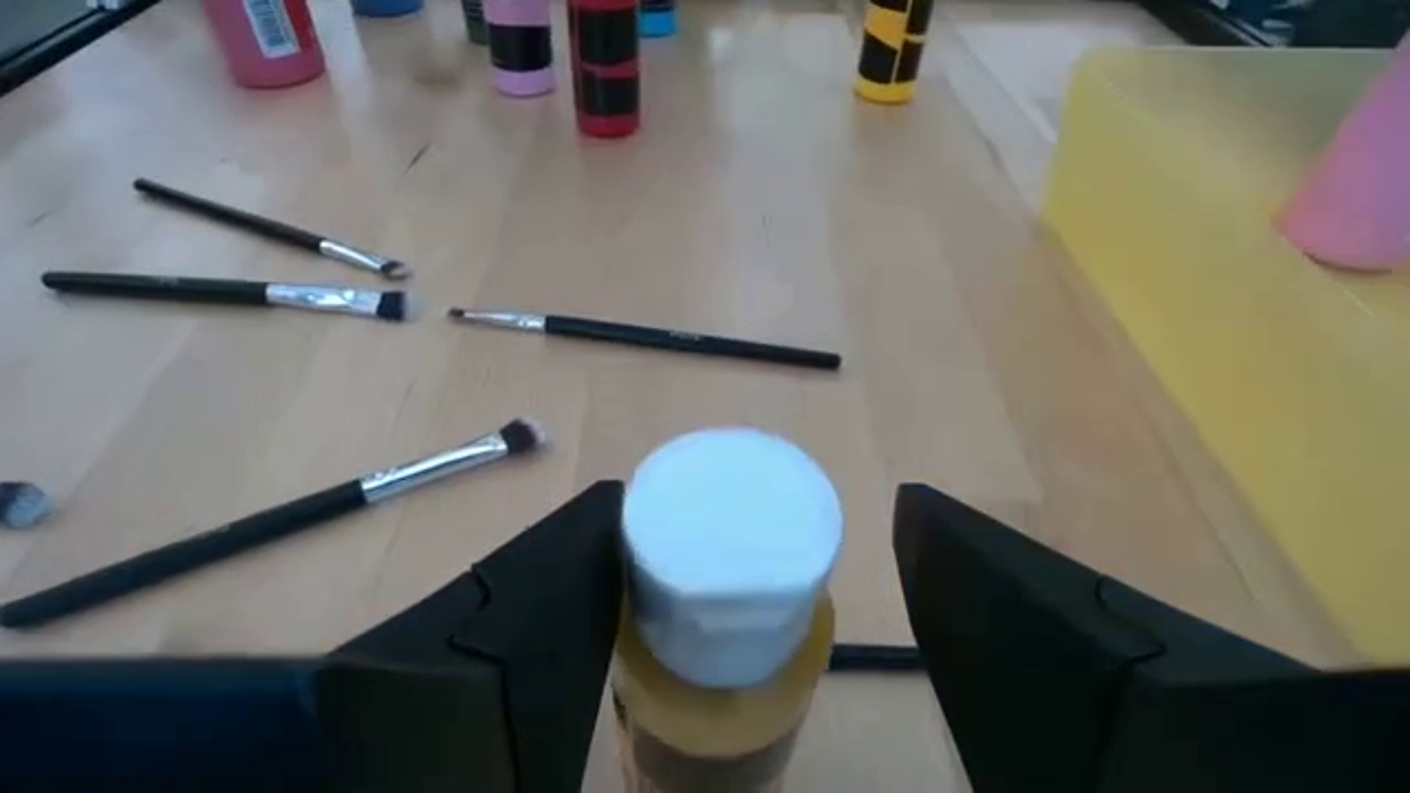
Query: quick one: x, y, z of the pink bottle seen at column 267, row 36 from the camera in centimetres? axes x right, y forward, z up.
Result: -22.7, 37.0, 18.5
